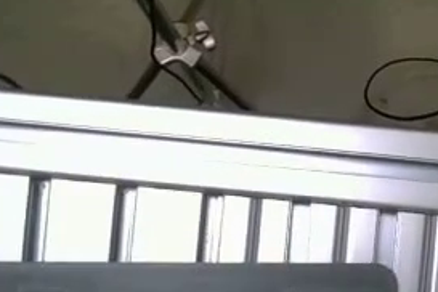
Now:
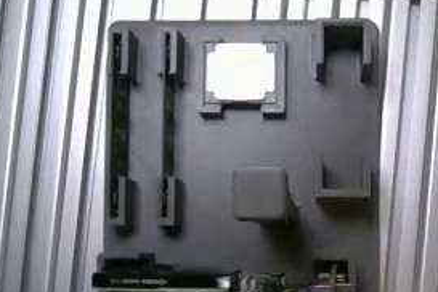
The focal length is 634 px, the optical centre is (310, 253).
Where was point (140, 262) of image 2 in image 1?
out of view
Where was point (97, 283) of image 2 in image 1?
out of view
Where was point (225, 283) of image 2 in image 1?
out of view
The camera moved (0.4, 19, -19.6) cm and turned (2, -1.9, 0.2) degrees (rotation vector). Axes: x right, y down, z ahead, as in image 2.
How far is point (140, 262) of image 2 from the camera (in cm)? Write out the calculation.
Match in image 1: out of view, so can't triangulate
Depth ≈ 43.7 cm
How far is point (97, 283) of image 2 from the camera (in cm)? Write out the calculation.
Match in image 1: out of view, so can't triangulate
Depth ≈ 40.1 cm
